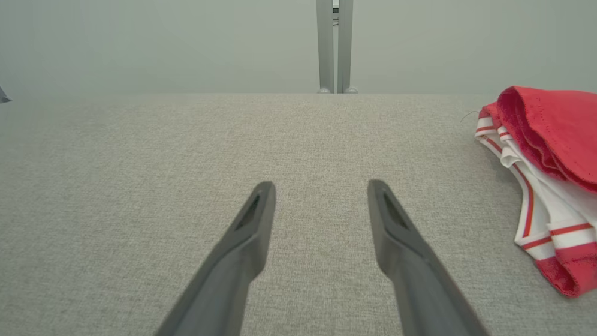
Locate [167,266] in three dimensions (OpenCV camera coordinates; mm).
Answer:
(-93, 70, 212)

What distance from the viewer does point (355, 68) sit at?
721 mm

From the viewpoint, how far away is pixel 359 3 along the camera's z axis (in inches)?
24.81

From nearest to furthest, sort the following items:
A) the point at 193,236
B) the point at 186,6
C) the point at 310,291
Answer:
1. the point at 310,291
2. the point at 193,236
3. the point at 186,6

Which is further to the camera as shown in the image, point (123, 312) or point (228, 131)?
point (228, 131)

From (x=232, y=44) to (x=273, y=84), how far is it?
138 millimetres

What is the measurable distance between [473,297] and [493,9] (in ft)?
2.160

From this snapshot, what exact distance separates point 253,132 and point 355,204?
0.158m

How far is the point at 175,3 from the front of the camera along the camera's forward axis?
2.239ft

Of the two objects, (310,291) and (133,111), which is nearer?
(310,291)

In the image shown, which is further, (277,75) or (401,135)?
(277,75)

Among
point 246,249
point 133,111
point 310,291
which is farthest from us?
point 133,111

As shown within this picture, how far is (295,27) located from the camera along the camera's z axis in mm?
682

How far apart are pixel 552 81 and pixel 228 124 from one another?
0.759 metres

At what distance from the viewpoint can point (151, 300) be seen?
0.195m

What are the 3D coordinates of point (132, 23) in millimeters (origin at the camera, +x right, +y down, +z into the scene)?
(-408, -357, 723)

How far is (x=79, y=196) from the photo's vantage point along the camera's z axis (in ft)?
0.906

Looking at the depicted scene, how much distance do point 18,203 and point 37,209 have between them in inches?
1.16

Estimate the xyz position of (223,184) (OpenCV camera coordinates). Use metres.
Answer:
(-0.069, 0.015, 0.272)

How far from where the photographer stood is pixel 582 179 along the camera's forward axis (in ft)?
0.555

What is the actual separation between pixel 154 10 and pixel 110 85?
277 millimetres

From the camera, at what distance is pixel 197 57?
2.487 feet

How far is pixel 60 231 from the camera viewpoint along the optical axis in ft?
0.803
